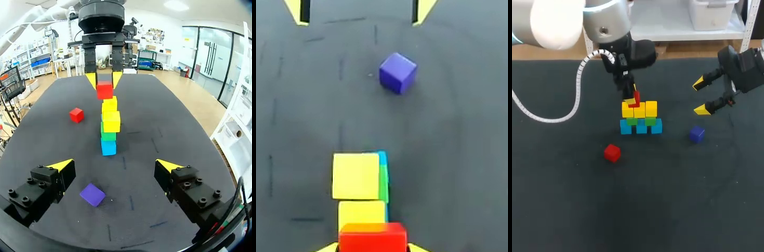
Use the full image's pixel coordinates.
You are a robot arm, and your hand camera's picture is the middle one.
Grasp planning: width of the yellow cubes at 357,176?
Something like 30 millimetres.

